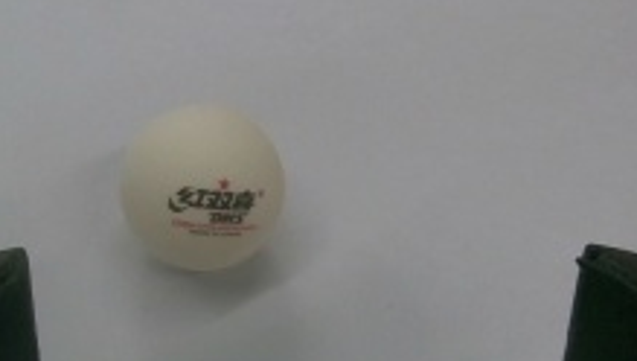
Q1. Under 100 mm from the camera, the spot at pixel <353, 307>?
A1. Nope

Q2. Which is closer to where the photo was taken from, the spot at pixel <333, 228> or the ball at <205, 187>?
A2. ball at <205, 187>

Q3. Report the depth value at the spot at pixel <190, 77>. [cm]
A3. 20.6

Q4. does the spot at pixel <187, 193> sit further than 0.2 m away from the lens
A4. Nope

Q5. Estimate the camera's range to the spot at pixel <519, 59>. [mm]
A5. 239

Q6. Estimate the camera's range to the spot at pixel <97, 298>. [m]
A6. 0.151

